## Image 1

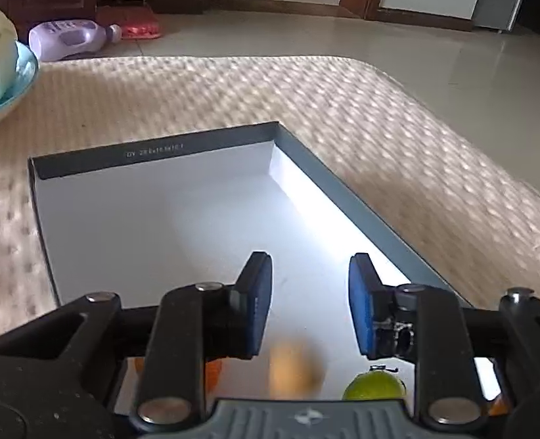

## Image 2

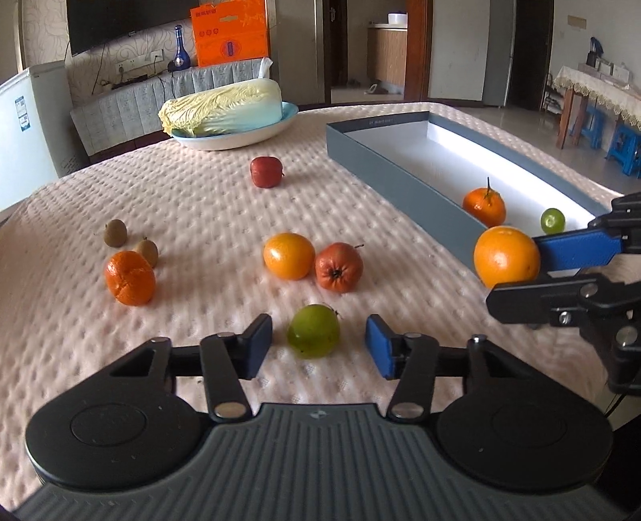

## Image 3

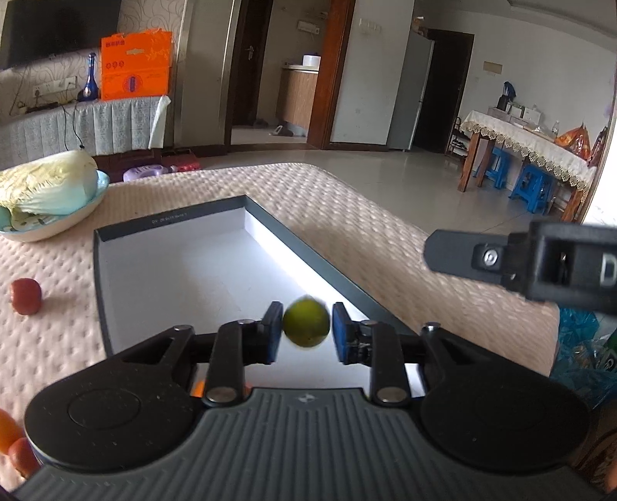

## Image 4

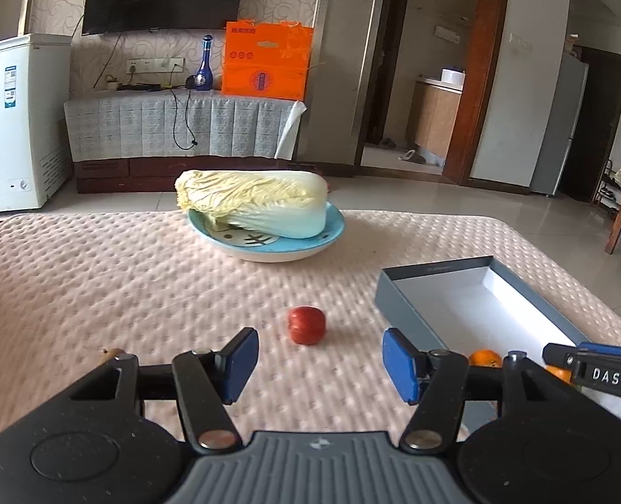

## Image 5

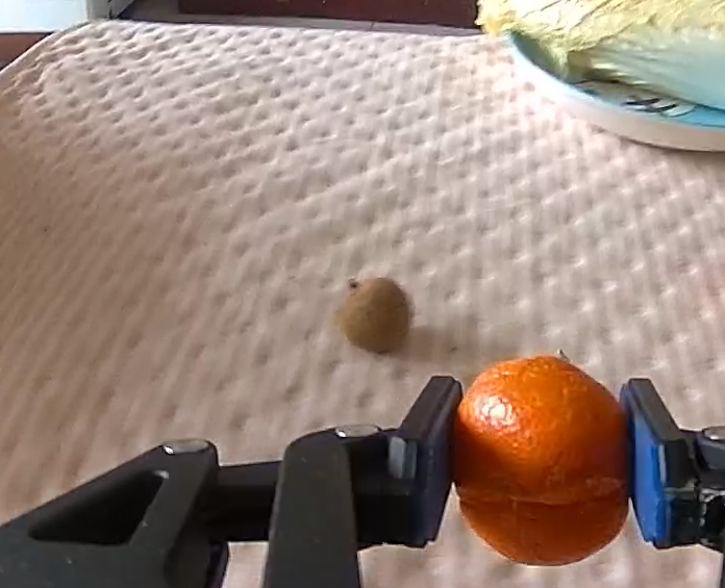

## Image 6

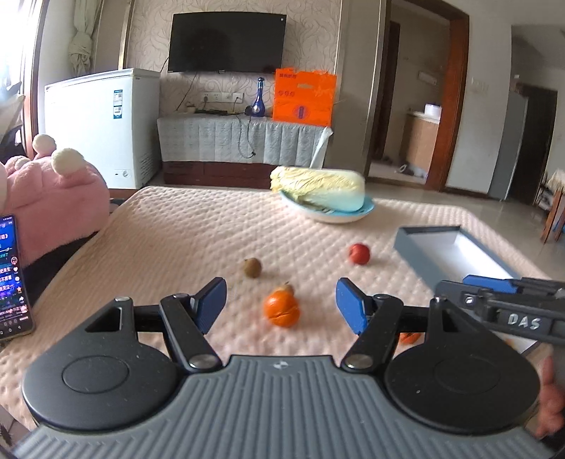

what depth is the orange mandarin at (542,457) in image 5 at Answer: Depth: 12.2 cm.
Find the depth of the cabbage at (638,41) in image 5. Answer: 40.1 cm, roughly.
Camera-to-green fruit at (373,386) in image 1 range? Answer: It's about 20.1 cm away.
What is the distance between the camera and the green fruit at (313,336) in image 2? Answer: Around 14.5 cm.
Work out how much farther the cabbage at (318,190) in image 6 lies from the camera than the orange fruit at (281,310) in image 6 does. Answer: I'd say 26.4 cm.
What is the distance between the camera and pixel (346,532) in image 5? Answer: Depth: 8.2 cm.
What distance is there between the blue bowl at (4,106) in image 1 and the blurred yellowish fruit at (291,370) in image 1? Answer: Best guess: 26.6 cm.
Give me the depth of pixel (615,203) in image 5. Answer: It's roughly 35.6 cm from the lens.
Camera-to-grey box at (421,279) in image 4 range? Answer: Somewhere near 36.9 cm.
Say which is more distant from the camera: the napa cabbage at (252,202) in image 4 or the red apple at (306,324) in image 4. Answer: Farther: the napa cabbage
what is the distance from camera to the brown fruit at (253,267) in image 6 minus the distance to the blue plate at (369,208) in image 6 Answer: My estimate is -19.6 cm.
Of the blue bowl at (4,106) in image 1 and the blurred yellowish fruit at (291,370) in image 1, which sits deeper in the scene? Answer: The farther one is the blue bowl.
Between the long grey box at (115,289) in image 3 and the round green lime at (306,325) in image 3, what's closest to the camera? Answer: The round green lime, it seems.
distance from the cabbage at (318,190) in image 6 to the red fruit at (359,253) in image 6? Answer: Close to 18.4 cm.
